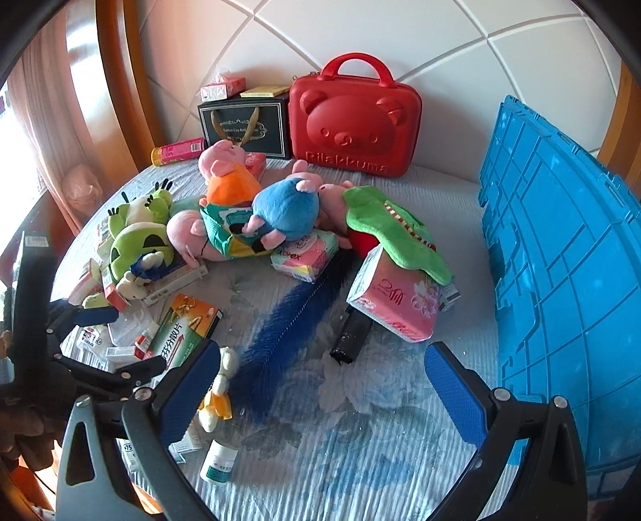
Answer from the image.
Q: Judging by depth only, is the spot at pixel <168, 347> nearer to the viewer than the spot at pixel <244, 476>?
A: No.
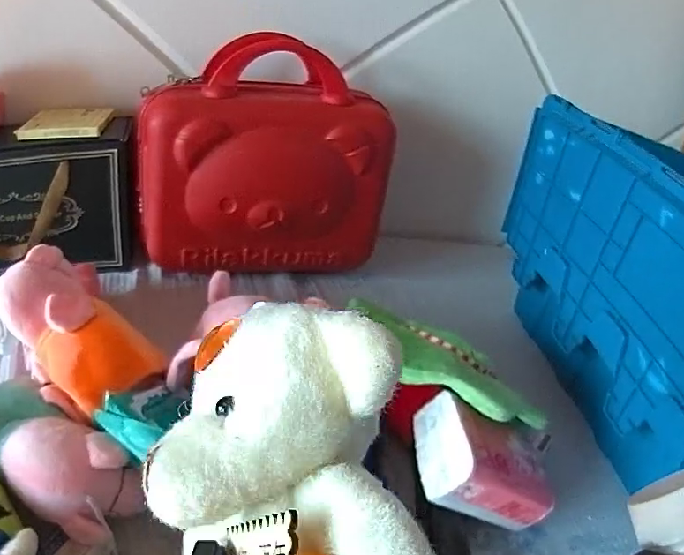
Q: Judging by depth only, is the spot at pixel <382, 458> nearer to the viewer than the spot at pixel <526, 258>?
A: Yes.
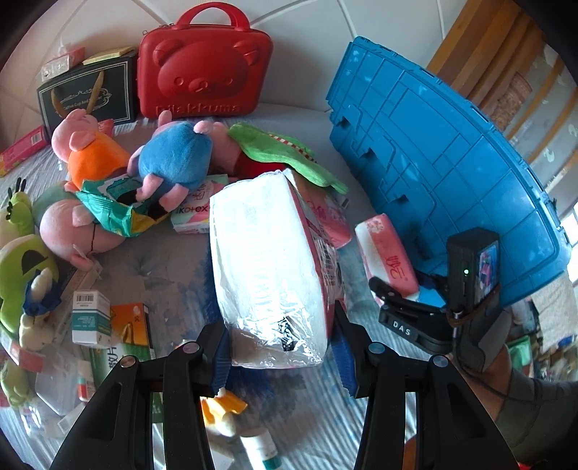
Q: Judging by depth only, is the spot at pixel <289, 324> nearer to the viewer than the spot at pixel <338, 142>?
A: Yes.
